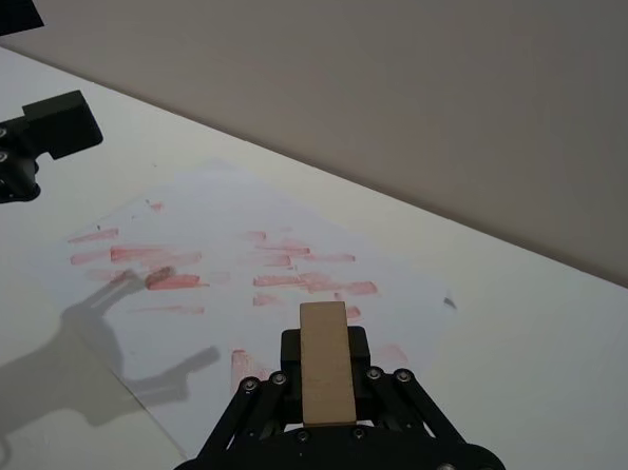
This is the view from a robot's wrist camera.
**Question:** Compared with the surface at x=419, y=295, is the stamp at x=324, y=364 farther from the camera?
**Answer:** no

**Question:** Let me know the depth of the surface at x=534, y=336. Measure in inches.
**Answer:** 12.2 in

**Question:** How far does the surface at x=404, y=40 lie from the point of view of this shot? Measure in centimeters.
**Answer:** 34.3 cm

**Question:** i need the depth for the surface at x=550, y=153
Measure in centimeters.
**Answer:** 33.6 cm

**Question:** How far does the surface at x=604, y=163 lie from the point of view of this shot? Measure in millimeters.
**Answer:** 321 mm

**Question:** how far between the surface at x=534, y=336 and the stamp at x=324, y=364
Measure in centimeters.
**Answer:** 23.4 cm

